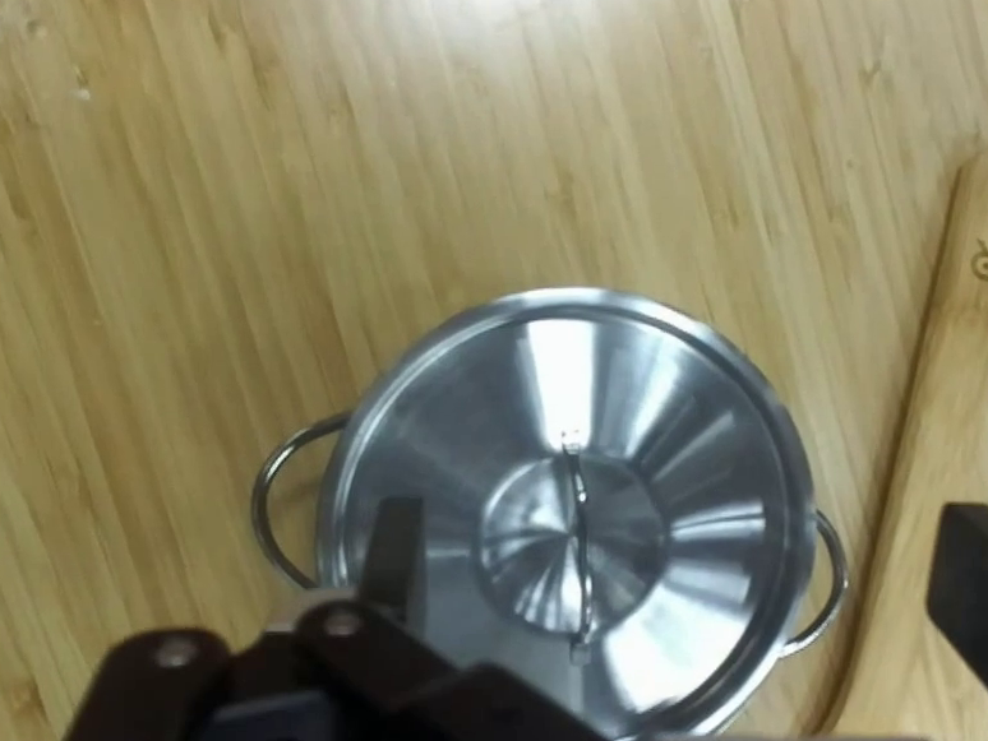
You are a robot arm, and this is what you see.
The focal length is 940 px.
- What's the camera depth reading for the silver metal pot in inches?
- 8.4 inches
